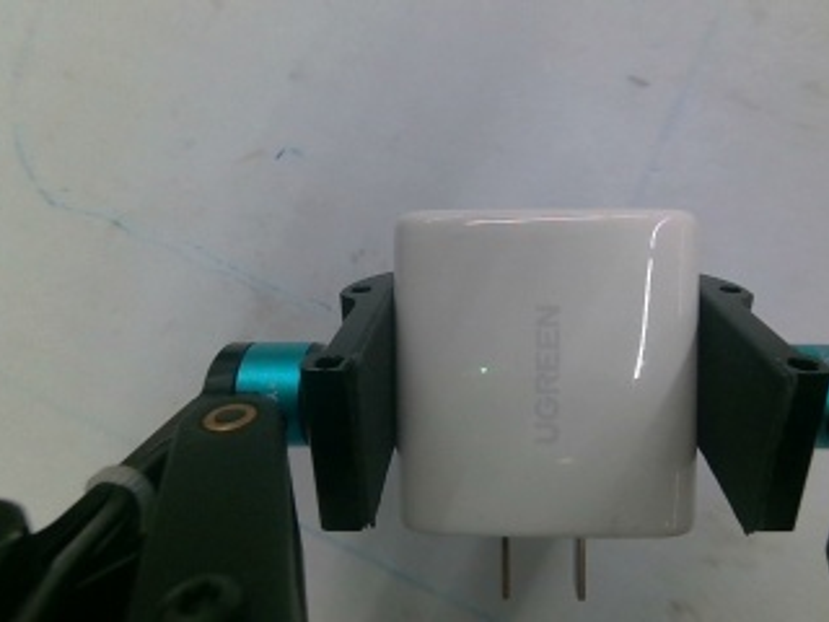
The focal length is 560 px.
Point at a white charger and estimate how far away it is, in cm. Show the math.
Position in the image: (547, 296)
Endpoints: (546, 211), (546, 535)
Apparent size = 535 - 211 = 324 px
Physical size ≈ 5.0 cm
Depth = focal length × physical size / apparent size = 560 × 5.0 / 324 = 8.6 cm
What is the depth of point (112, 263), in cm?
15.6
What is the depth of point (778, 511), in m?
0.076
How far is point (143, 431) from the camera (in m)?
0.153
